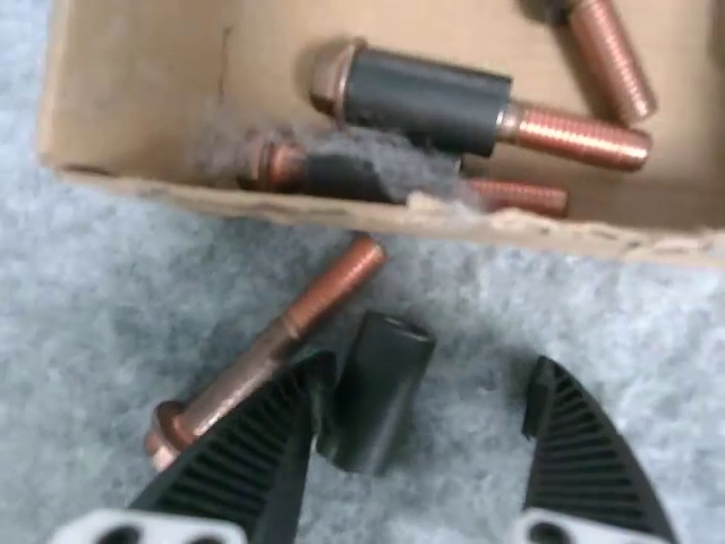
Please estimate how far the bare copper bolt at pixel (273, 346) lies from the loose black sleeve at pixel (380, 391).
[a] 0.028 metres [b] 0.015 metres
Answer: [a] 0.028 metres
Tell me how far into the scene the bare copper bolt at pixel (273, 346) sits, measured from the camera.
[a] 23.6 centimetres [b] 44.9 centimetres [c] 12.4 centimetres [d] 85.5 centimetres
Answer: [c] 12.4 centimetres
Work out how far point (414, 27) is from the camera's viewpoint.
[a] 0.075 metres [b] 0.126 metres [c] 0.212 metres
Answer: [b] 0.126 metres
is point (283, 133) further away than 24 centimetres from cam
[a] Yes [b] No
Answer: [b] No
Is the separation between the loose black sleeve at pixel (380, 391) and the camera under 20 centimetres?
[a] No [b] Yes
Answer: [b] Yes
